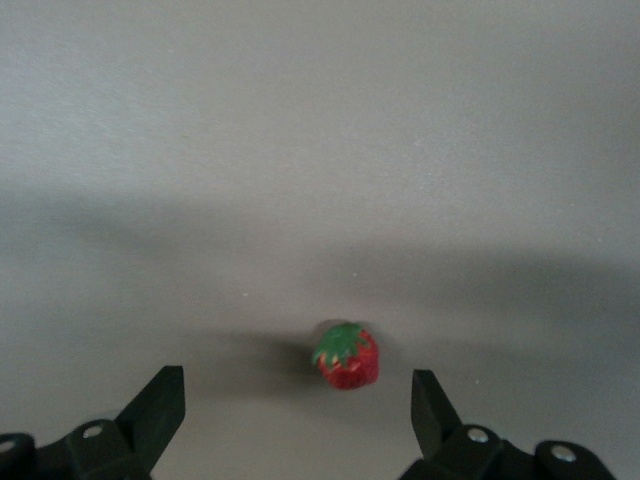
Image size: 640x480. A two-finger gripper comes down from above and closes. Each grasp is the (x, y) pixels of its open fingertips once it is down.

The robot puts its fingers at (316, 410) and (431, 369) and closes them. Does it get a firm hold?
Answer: No

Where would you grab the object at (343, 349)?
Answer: [[296, 371], [394, 333]]

